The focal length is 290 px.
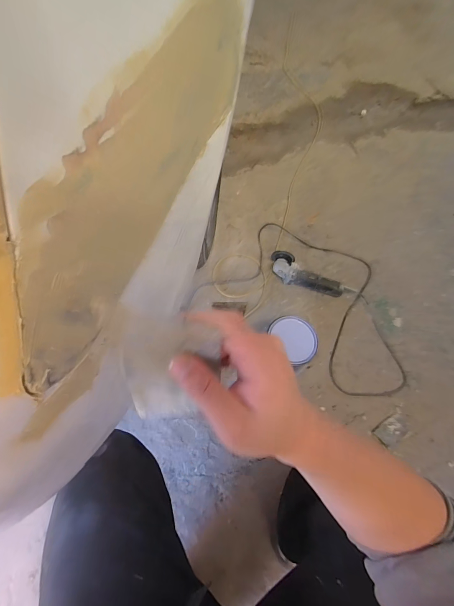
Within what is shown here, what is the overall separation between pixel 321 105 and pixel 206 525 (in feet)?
6.927

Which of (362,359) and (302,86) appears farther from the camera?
(302,86)

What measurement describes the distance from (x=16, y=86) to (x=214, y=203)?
43.03 inches

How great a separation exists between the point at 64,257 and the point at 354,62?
265.5cm

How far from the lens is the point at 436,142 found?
1664mm

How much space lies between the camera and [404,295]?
1.260 meters

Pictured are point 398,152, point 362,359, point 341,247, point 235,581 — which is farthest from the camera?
point 398,152

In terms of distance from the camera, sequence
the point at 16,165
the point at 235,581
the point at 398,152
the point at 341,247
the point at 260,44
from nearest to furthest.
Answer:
the point at 16,165, the point at 235,581, the point at 341,247, the point at 398,152, the point at 260,44

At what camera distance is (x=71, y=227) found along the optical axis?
0.741ft

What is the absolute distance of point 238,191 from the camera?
137.0cm

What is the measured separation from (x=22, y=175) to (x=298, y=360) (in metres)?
0.766

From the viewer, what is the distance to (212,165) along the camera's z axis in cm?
54.5

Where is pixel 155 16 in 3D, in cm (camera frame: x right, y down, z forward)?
(-6.7, -26.7, 27.3)

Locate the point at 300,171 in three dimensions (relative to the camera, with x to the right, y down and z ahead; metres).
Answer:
(0.368, -0.660, 1.469)

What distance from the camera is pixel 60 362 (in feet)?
0.876

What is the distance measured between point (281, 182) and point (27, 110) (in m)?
1.390

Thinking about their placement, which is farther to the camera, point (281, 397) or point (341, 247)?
point (341, 247)

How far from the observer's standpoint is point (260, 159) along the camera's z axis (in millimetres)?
1500

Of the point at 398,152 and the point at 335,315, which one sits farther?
the point at 398,152

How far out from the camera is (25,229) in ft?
0.616

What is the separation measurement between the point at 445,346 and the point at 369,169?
93.4cm

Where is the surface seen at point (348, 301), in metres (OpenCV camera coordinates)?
(0.475, -0.006, 1.140)

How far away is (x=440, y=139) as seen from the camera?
168.2 cm
